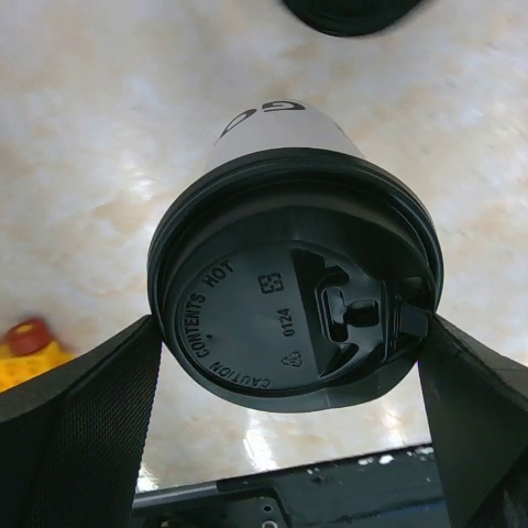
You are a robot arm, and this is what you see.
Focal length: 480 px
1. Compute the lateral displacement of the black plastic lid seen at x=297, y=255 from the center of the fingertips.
0.2 centimeters to the right
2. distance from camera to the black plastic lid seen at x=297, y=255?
12.4 centimeters
